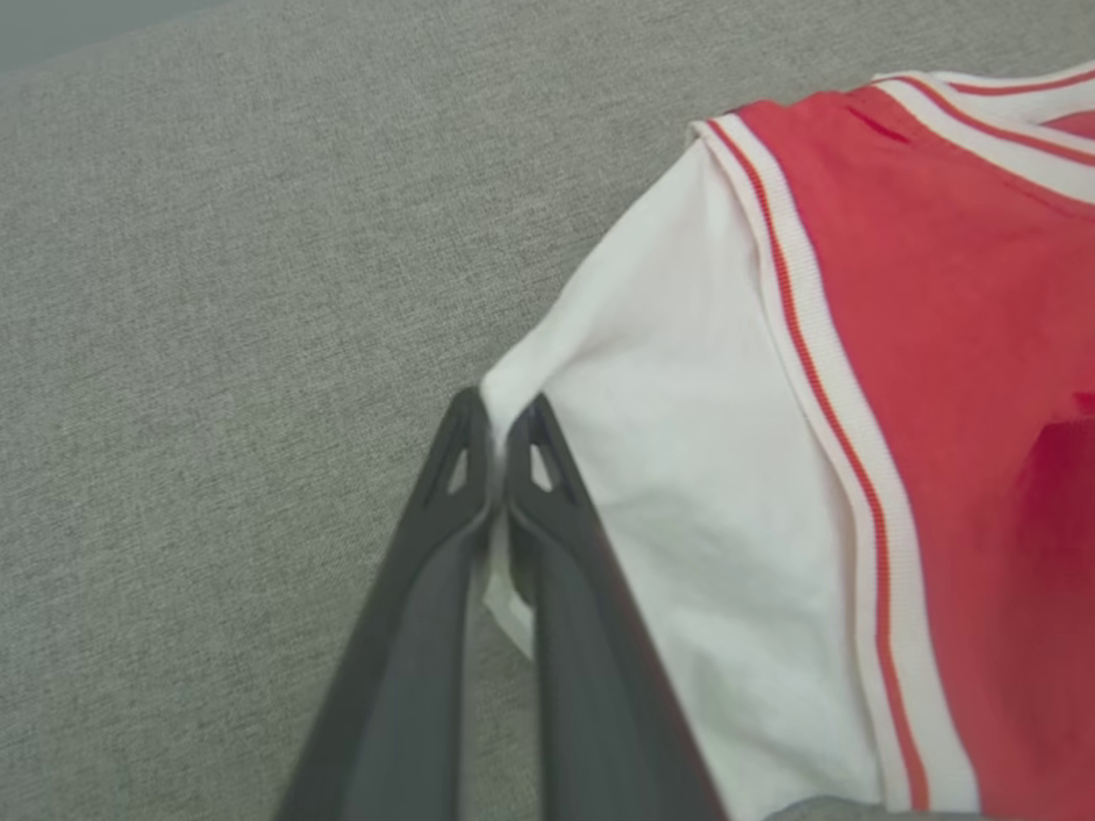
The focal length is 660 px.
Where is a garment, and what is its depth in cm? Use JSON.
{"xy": [936, 348], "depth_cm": 16.6}
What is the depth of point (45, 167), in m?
0.23
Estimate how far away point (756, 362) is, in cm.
16.2
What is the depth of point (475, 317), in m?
0.19
